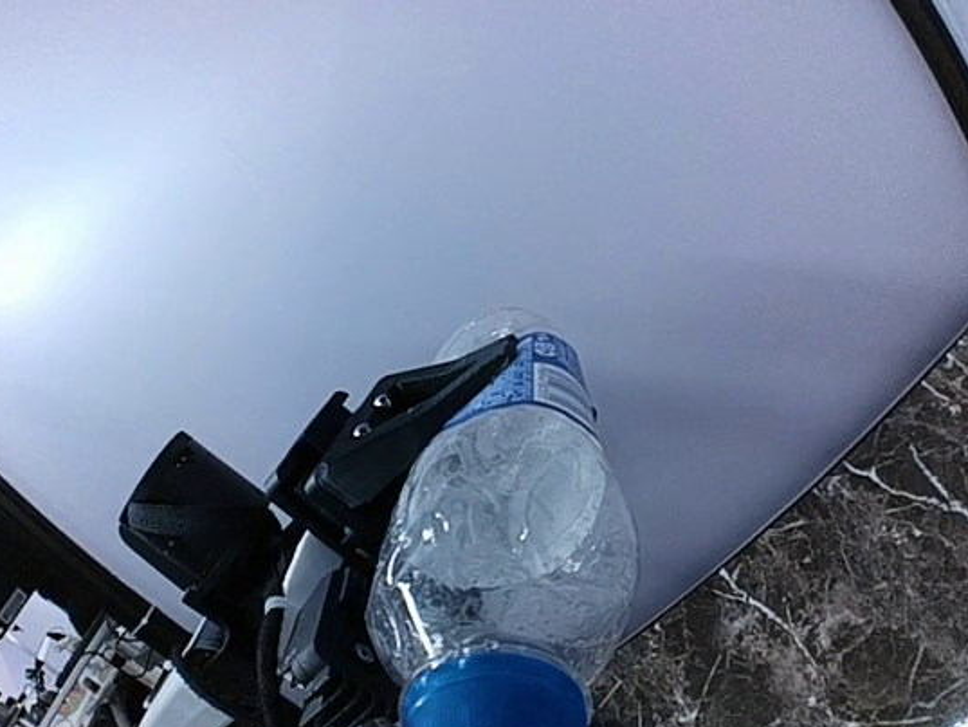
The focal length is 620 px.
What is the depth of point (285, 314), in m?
0.484
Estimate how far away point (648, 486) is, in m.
0.577
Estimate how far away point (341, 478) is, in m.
0.210
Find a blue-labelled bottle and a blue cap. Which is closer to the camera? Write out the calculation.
Blue-labelled bottle: pixel (505, 576), depth ≈ 11.2 cm
Blue cap: pixel (494, 726), depth ≈ 7.7 cm
Depths: 7.7 < 11.2
Closer: blue cap
